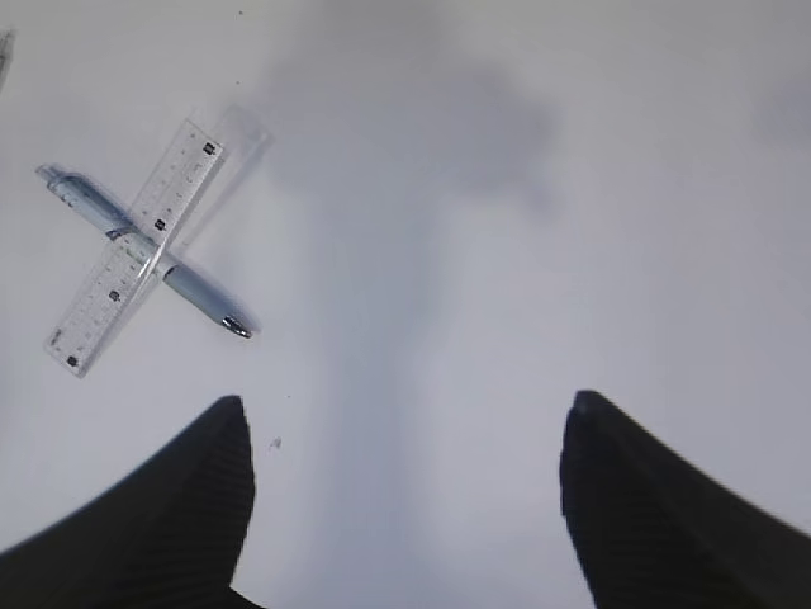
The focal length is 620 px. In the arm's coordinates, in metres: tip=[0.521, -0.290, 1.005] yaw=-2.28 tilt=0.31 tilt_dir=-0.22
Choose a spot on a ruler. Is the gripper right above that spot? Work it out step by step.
Ruler: at (178, 179)
Where the gripper would land: (452, 268)
Error right in the picture ≈ -0.143 m
Error up in the picture ≈ 0.045 m
Picture right, in the arm's axes = (cos(yaw), sin(yaw)) = (cos(-2.28), sin(-2.28)) = (-0.651, -0.759)
Picture up, in the arm's axes = (-sin(yaw), cos(yaw)) = (0.759, -0.651)
Move = error right × picture right + error up × picture up = -0.143 × (-0.651, -0.759) + 0.045 × (0.759, -0.651) = (0.127, 0.079) m
Goal = tip + move = (0.521, -0.290) + (0.127, 0.079) = (0.648, -0.211) m
Distance to move = √(0.127² + 0.079²) = 0.150 m
Lined up (within 0.02 m)? 0.150 ≥ 0.02, so no
